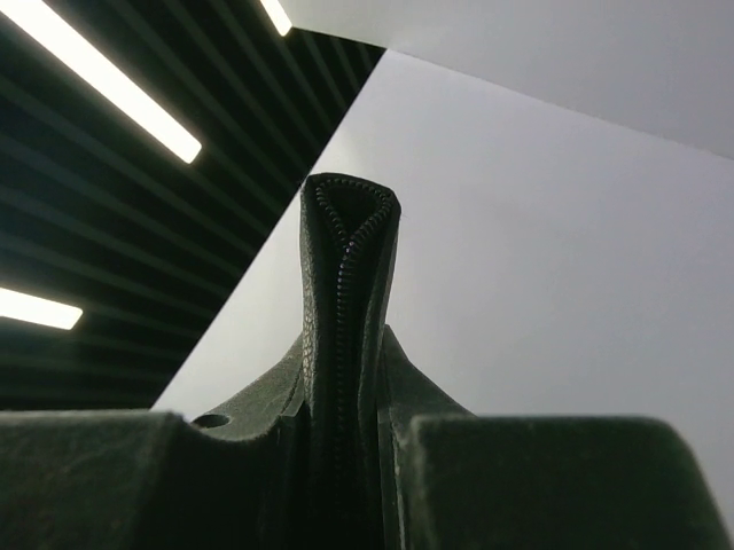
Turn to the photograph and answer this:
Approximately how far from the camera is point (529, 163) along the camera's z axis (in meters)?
0.80

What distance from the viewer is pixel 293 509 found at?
0.07 m

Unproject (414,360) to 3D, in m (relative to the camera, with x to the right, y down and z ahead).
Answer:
(0.075, 0.140, 0.760)

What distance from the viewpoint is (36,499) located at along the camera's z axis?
0.03 metres

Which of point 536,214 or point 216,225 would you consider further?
point 216,225

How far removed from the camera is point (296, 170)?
2.69 m

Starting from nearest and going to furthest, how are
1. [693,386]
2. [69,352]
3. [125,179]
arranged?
[693,386], [125,179], [69,352]

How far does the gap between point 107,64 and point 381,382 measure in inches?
75.75

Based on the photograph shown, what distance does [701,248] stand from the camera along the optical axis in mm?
679

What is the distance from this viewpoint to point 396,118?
90.9 cm

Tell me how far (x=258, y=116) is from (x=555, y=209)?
6.225 feet

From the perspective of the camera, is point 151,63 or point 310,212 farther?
point 151,63

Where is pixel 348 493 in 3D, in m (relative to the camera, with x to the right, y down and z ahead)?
(-0.004, 0.038, 0.079)

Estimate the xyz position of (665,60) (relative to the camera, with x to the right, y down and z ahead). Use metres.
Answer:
(0.405, -0.297, 0.609)

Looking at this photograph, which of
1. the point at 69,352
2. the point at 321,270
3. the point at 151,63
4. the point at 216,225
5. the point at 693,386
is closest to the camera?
the point at 321,270

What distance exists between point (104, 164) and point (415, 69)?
144.5cm

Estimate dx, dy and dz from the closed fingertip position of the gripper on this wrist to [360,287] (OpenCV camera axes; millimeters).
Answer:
(4, -18, -53)

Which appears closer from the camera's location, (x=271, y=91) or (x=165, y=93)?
(x=165, y=93)

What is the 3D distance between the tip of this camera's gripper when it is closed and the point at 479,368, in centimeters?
61.7

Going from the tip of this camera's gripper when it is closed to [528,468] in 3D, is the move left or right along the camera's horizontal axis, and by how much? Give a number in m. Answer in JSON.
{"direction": "right", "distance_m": 0.017}

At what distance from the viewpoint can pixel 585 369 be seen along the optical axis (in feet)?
2.23

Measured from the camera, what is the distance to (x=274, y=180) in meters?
2.59

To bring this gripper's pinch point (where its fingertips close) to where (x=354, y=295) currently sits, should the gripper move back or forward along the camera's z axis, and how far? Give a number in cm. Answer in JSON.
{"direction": "back", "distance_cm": 5.4}

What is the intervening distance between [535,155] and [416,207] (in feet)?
0.75

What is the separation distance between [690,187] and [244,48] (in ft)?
6.38

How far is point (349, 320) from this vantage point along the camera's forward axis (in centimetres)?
9.2

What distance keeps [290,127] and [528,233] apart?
6.623 feet
